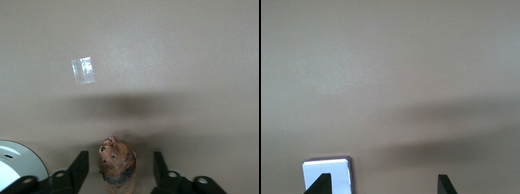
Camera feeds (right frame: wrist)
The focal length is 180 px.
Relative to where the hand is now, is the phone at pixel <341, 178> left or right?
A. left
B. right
A
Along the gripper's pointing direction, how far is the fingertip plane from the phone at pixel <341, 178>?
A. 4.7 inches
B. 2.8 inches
A
